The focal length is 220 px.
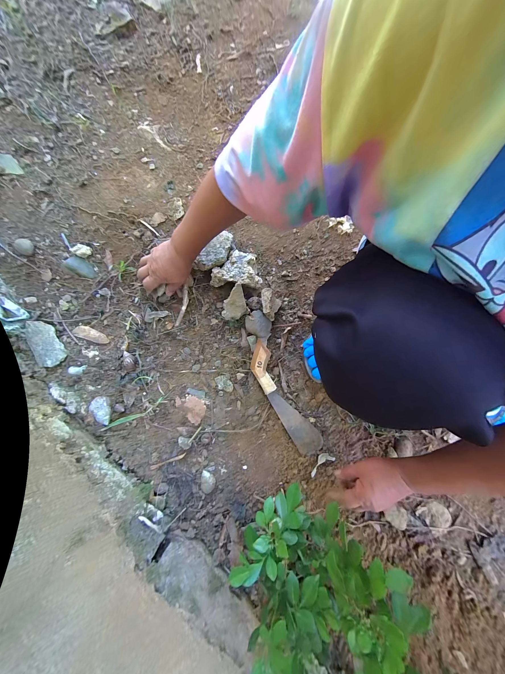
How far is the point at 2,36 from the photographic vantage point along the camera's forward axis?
1.880ft

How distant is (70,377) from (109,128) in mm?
597

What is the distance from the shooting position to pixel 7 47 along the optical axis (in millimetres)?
570

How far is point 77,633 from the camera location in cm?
20.0

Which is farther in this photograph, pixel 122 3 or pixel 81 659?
pixel 122 3

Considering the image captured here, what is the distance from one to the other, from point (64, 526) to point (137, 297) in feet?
1.356

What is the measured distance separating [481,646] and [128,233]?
113.2 centimetres

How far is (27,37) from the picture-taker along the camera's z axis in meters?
0.567

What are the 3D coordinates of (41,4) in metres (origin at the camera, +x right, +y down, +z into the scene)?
(-0.558, -0.876, 0.577)

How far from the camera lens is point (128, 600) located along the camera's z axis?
0.818 ft

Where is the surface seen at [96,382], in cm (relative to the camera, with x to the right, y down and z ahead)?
(-33.9, 9.9, 47.6)

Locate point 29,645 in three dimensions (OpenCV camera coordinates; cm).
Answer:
(-17.9, 24.8, 17.6)

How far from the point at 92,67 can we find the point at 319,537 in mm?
1155

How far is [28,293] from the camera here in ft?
1.655

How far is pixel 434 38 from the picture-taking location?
0.095m

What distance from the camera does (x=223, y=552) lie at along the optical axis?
0.409 meters

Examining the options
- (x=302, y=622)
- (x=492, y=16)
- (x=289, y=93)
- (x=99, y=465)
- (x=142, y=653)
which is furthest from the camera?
(x=99, y=465)

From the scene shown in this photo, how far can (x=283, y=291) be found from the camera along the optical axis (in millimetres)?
529

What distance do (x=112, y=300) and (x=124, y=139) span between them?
1.305 ft

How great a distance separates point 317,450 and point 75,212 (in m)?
0.785

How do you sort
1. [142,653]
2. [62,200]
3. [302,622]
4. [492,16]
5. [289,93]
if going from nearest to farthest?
[492,16] → [289,93] → [142,653] → [302,622] → [62,200]

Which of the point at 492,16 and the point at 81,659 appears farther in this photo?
the point at 81,659
